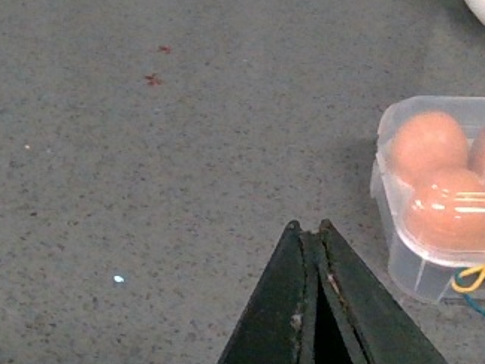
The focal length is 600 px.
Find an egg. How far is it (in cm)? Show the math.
Pixel: (429, 145)
Edge pixels: (389, 158), (463, 132)
Size in pixels = √((463 - 389)² + (158 - 132)²) = 78 px
True size ≈ 4.2 cm
Distance = focal length · true size / size in pixels = 600 · 4.2 / 78 = 32.3 cm
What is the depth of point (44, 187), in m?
0.347
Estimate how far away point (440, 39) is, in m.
0.538
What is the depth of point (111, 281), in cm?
29.4
